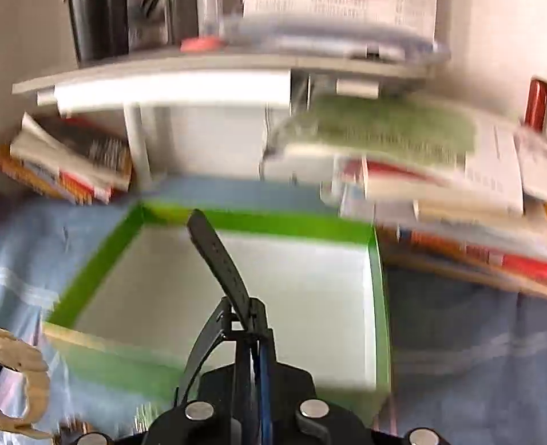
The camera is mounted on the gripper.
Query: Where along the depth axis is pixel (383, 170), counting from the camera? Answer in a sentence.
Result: The camera is separated from pixel (383, 170) by 33.2 cm.
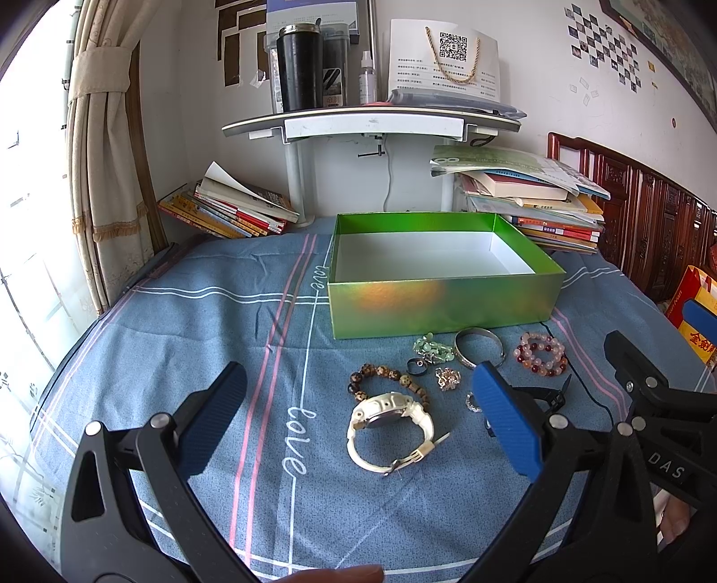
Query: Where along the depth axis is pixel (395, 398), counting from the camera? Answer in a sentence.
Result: The camera is separated from pixel (395, 398) by 18.8 cm.
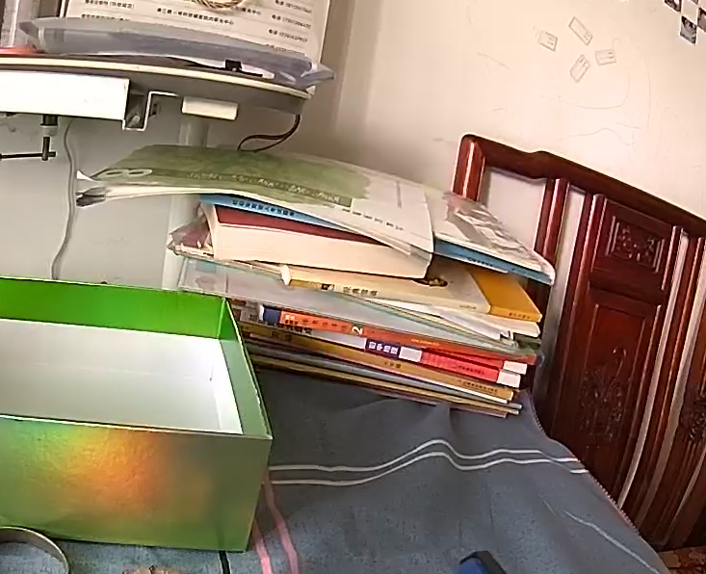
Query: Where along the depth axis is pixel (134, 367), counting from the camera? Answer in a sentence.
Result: The camera is separated from pixel (134, 367) by 43.2 cm.
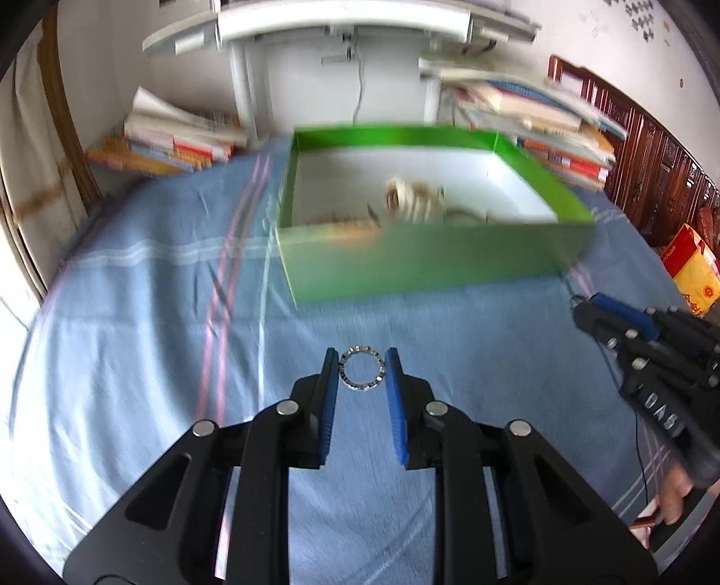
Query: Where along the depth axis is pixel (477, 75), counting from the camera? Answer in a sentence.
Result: The camera is separated from pixel (477, 75) by 23.3 cm.
